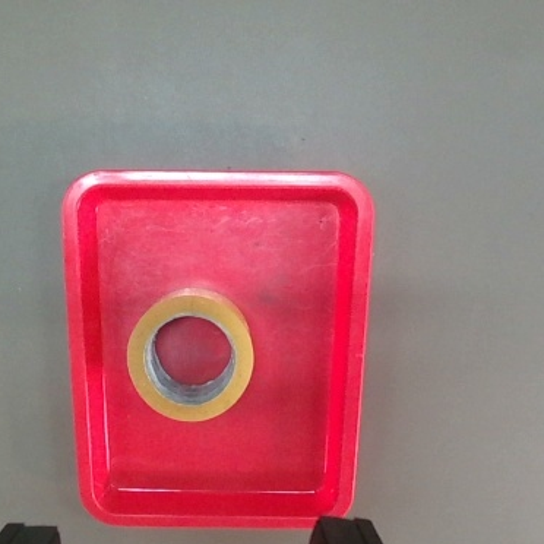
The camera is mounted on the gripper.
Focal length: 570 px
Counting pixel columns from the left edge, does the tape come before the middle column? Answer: yes
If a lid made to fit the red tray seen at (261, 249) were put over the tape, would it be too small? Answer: no
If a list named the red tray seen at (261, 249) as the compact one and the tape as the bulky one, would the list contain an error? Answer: yes
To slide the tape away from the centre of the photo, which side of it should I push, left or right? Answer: right
